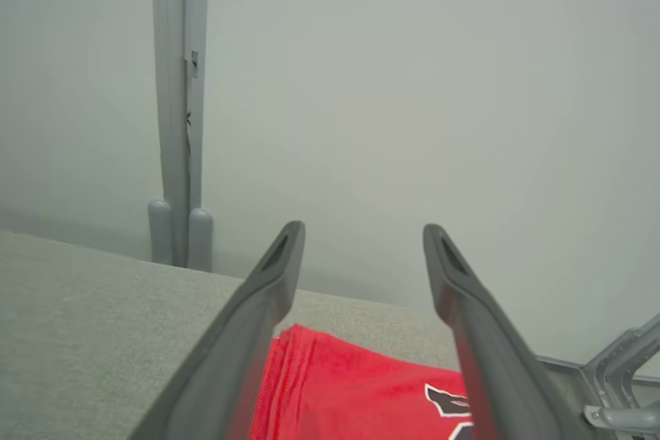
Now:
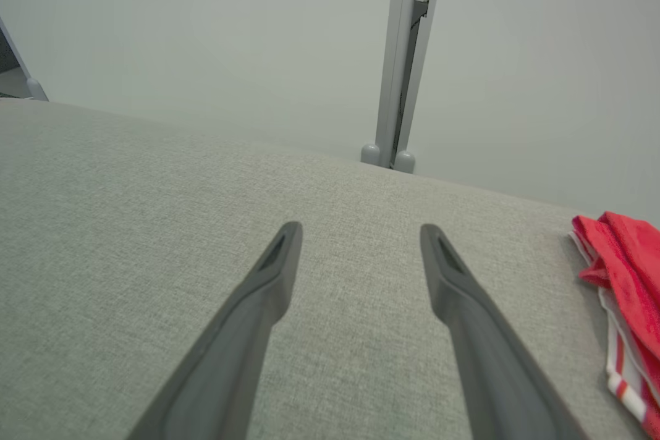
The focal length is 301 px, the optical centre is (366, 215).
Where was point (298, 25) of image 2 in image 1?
[46, 65]
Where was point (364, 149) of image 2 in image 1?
[151, 206]
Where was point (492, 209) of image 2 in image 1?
[193, 320]
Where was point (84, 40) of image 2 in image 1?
out of view
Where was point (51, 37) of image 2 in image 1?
out of view
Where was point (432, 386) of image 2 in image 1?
out of view
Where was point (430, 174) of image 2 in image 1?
[232, 233]
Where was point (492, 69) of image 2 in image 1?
[273, 137]
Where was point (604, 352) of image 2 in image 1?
out of view
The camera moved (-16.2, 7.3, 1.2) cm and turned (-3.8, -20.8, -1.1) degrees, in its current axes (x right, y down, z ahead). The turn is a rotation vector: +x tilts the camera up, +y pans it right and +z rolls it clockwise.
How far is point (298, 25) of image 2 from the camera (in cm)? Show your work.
Same point in image 1: (46, 65)
Lens distortion: too large to triangulate
Depth ≈ 49.6 cm
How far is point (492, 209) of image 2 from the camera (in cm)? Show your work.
Same point in image 1: (193, 320)
Lens distortion: small
Corrected for the turn = (193, 320) rotated by (3.8, 20.8, 1.1) degrees = (318, 285)
Parallax in x = 318 - 492 = -174 px
Pixels from centre = 318 - 366 = -48 px
Depth = (focal length * move right - pixels from centre * move ahead) / parallax = (301 * (-16.2) - (-48) * 1.2) / (-174) = (-4876.2 - (-57.6)) / (-174) = -4818.6 / (-174) = 27.7 cm
